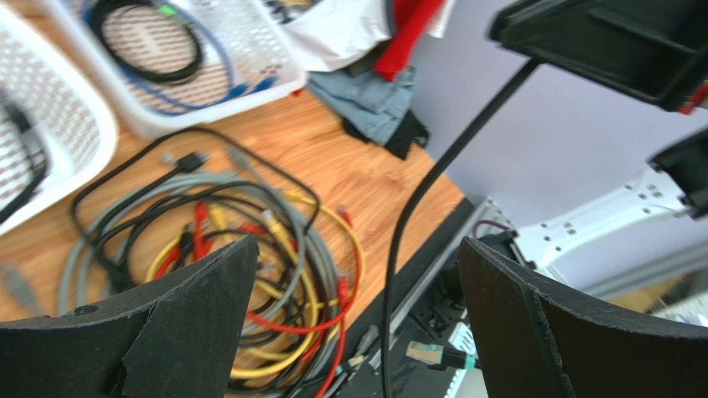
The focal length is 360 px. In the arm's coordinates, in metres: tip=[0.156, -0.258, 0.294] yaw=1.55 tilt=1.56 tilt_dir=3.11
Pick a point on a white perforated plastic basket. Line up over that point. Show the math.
White perforated plastic basket: at (42, 82)
Where the gripper would land: (207, 383)
Offset right in the image ≈ -0.232 m
Offset up in the image ≈ 0.225 m
Image right, in the arm's axes = (cos(yaw), sin(yaw)) = (cos(1.55), sin(1.55)) = (0.021, 1.000)
Image up, in the arm's axes = (-sin(yaw), cos(yaw)) = (-1.000, 0.021)
Move = offset right × image right + offset up × image up = -0.232 × (0.021, 1.000) + 0.225 × (-1.000, 0.021) = (-0.230, -0.227) m
Target = tip + move = (0.156, -0.258) + (-0.230, -0.227) = (-0.074, -0.485) m
Distance to move = √((-0.230)² + (-0.227)²) = 0.323 m
Lined up to begin with (within 0.02 m)? 0.323 ≥ 0.02, so no
